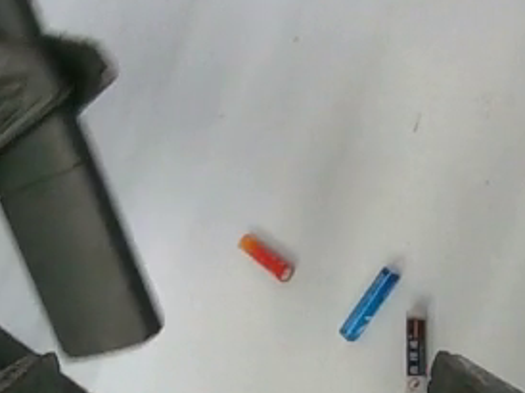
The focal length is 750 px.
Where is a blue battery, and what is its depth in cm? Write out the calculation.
Location: (388, 278)
Endpoints: (345, 338), (393, 271)
Apparent span = sqrt((393 - 345)^2 + (338 - 271)^2) = 82 px
Real span: about 4.3 cm
Distance from the camera = focal length * real span / apparent span = 750 * 4.3 / 82 = 39.3 cm
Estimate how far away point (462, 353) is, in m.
0.36
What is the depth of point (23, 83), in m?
0.20
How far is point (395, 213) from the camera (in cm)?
40.2
